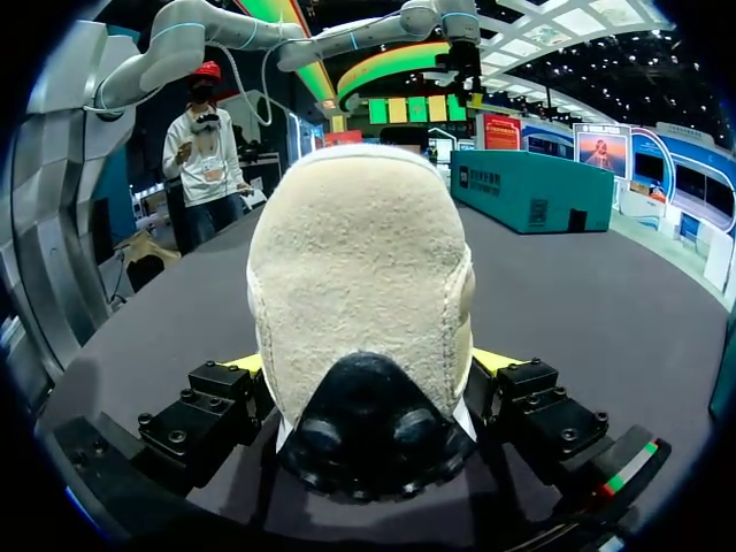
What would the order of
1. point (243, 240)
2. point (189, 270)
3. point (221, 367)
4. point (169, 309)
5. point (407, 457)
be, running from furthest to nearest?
point (243, 240) → point (189, 270) → point (169, 309) → point (221, 367) → point (407, 457)

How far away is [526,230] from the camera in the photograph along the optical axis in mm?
347

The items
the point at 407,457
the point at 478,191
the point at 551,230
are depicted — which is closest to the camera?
the point at 407,457

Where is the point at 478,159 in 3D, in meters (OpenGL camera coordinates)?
(0.232, 0.230, -0.463)

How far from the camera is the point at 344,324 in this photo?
0.171ft

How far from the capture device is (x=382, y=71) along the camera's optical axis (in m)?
4.834

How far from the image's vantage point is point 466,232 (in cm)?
37.3

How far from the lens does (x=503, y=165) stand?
372 millimetres

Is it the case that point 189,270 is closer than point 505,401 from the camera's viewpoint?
No

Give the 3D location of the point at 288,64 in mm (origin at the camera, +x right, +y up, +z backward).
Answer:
(-247, 580, -500)

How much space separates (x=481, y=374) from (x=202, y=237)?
1.353 meters

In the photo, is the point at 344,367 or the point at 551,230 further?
the point at 551,230

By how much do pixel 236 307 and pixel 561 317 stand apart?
302mm

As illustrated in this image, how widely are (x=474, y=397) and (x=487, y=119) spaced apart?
7.464m

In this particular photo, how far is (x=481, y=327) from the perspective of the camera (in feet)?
0.554

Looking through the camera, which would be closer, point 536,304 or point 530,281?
point 536,304

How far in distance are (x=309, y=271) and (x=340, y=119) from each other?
690.7 cm

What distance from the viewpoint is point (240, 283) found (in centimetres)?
25.9

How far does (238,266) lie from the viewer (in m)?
0.307

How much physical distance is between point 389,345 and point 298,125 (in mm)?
6126

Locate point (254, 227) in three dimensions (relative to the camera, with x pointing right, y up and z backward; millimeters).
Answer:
(-268, 85, -504)

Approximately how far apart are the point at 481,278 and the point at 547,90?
25.401 ft

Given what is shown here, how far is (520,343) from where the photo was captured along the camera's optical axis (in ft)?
0.478
